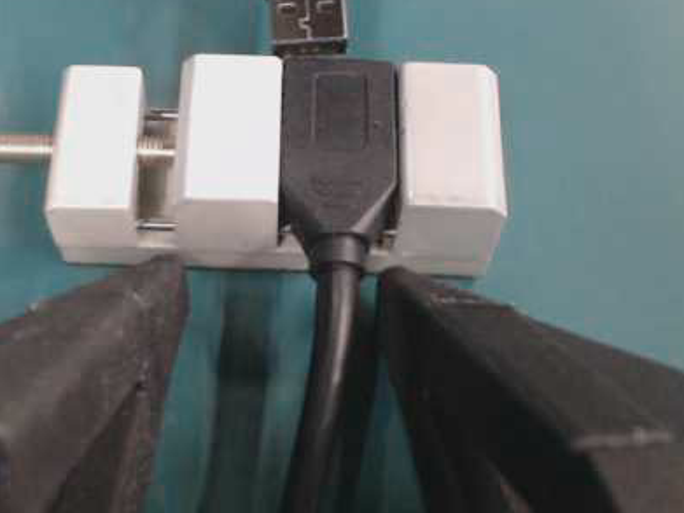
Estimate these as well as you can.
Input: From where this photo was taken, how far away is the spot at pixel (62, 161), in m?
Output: Close to 0.150 m.
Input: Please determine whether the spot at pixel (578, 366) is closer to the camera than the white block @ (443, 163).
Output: yes
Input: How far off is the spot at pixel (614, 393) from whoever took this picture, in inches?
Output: The spot at pixel (614, 393) sits about 3.6 in away.
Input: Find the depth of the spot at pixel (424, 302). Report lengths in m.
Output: Roughly 0.134 m.
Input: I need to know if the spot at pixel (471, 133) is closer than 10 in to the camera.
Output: yes
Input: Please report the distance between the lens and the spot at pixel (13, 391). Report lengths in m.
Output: I'd say 0.088 m.
